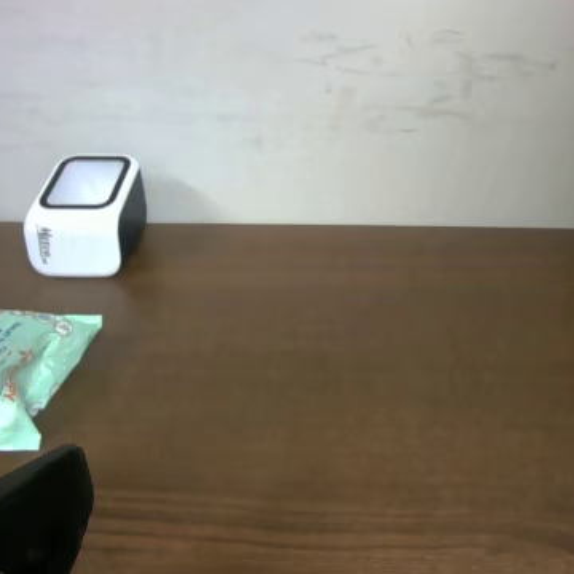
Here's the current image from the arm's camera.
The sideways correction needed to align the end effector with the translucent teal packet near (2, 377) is 8.2 in left.
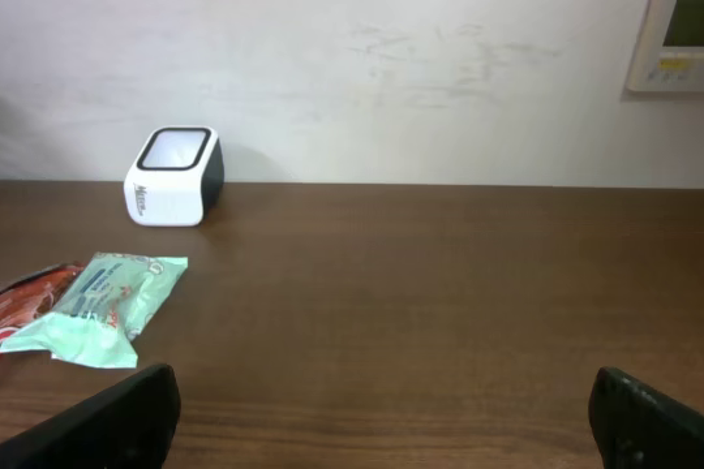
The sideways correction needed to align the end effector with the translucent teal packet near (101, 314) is 8.2 in left.
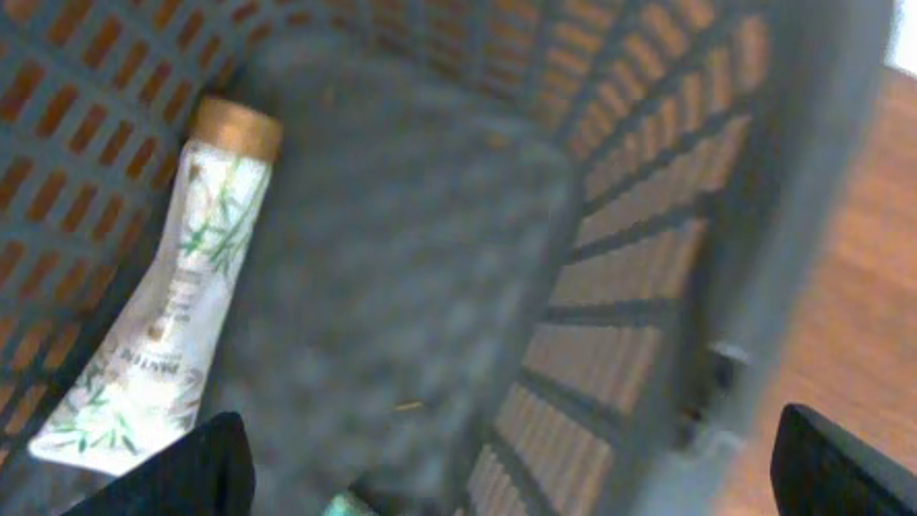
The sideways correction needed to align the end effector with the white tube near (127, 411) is 8.0 in left.
